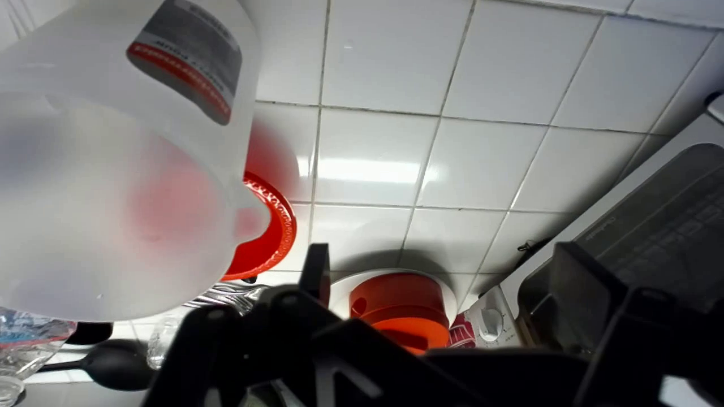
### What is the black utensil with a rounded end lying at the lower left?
It looks like a black ladle or large serving spoon.

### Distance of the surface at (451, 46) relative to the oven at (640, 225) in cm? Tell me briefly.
approx 28.5 cm

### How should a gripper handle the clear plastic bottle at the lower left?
Grip it gently, because thin plastic can crumple when squeezed.

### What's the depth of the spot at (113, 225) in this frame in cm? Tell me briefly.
I'd estimate 20.9 cm.

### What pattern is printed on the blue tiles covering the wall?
The wall tiles are not blue but plain white, with no printed pattern.

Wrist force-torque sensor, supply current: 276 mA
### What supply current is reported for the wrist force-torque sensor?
276 mA

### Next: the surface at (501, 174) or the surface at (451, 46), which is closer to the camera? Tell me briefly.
Looks like the surface at (451, 46).

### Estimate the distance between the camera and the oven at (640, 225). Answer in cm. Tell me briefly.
About 44.0 cm from the camera.

